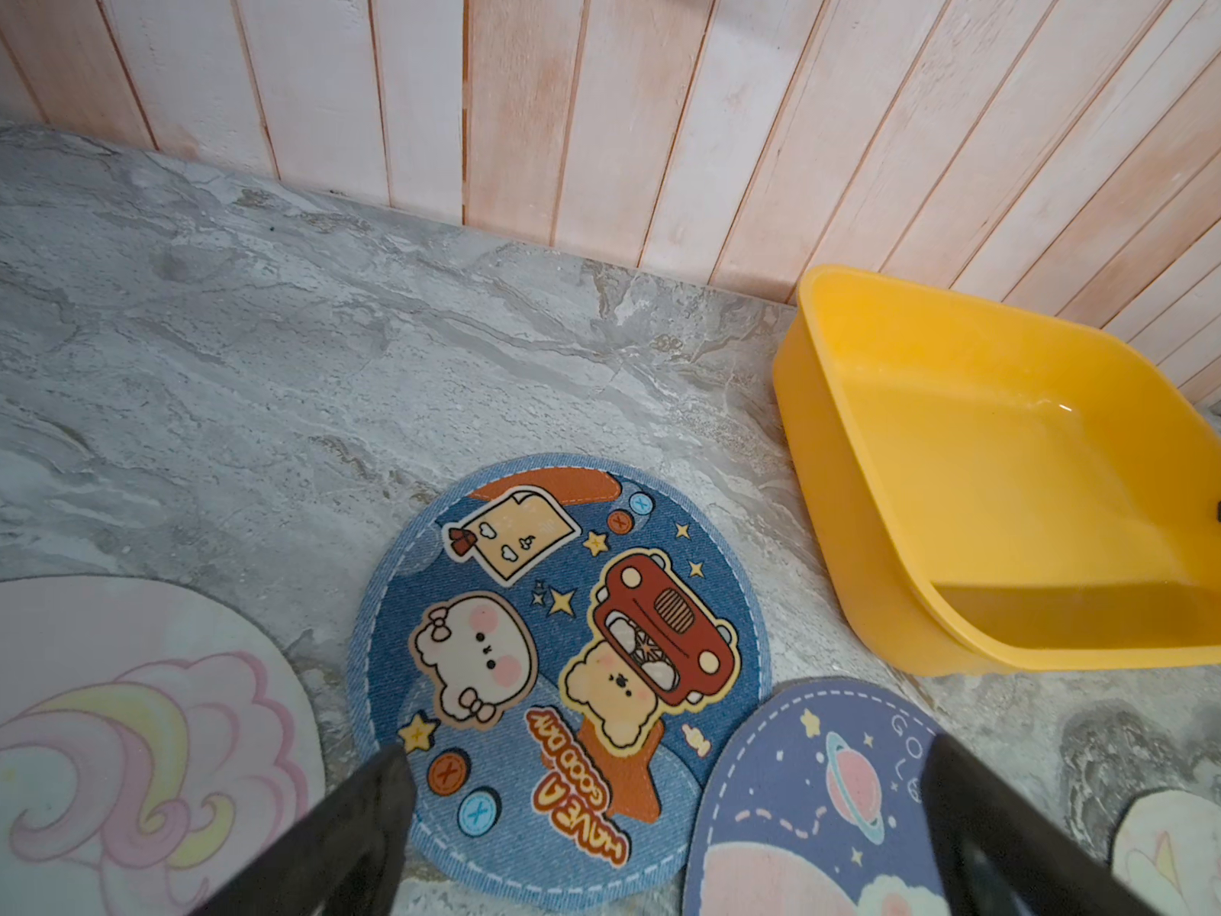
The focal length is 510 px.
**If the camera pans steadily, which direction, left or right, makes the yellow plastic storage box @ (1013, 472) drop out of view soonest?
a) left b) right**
a

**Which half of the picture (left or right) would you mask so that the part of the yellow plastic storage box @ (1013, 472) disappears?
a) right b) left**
a

